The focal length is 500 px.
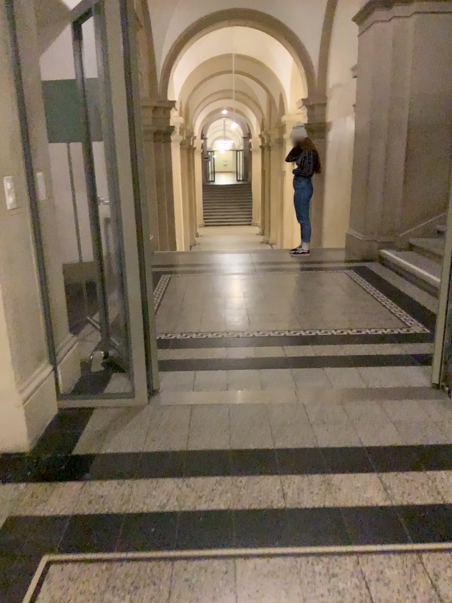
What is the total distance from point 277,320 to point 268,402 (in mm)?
1439

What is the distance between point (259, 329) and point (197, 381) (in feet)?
3.36

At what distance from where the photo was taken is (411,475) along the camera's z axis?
202 centimetres

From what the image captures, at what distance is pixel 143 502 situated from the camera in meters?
1.91

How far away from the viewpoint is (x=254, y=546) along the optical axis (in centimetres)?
169

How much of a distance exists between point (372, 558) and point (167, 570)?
664mm

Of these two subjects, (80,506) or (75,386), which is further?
(75,386)

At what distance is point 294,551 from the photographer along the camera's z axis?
1659mm

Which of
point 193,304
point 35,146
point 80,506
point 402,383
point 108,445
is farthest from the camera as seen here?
point 193,304

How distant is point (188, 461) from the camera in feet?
7.07

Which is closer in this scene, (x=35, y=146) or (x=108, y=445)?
(x=108, y=445)

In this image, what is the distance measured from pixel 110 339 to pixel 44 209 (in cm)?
122

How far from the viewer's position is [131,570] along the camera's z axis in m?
1.59

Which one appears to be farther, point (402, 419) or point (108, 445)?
point (402, 419)

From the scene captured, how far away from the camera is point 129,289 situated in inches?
102

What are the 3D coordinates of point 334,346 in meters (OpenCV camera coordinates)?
(0.77, 0.36, 3.49)

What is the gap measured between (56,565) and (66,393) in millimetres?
1266

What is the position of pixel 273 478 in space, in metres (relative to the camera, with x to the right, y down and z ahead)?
(0.20, 0.75, 2.03)

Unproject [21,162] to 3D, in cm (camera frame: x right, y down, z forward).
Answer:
(-92, -60, 224)

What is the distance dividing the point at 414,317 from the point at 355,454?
7.13 ft

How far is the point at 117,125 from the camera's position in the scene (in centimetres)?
234

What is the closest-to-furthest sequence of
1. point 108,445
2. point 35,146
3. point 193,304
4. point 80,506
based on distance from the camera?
point 80,506
point 108,445
point 35,146
point 193,304

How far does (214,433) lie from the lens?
239 centimetres
